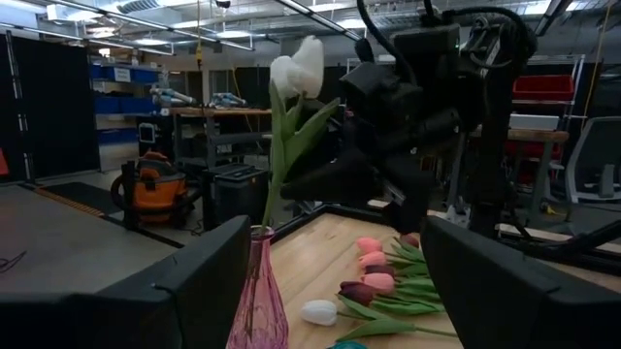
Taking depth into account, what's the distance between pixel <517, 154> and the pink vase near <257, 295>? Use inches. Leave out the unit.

115.6

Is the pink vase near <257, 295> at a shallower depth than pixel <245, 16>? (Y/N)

Y

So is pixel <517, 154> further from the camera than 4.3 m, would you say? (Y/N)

N

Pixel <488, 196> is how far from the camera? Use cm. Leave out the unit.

62.3

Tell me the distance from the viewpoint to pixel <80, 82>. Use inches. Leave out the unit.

168.5

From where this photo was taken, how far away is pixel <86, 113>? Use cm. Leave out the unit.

438.5

